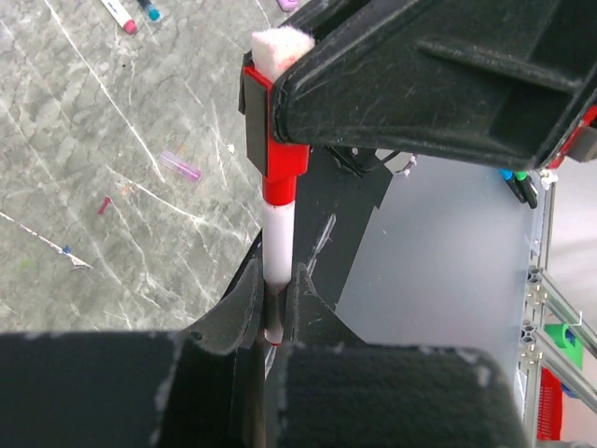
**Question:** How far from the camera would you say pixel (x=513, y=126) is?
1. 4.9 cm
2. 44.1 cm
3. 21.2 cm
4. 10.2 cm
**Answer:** 4.

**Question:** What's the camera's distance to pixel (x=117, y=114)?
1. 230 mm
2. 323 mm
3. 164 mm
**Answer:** 2.

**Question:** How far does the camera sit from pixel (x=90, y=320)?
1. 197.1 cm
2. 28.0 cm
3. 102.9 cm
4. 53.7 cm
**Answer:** 2.

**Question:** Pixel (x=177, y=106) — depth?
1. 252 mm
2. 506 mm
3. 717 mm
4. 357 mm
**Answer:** 4.

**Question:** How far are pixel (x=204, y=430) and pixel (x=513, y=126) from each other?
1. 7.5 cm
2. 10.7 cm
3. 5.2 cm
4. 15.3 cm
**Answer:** 2.

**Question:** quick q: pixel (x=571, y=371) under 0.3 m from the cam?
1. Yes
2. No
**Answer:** 2.

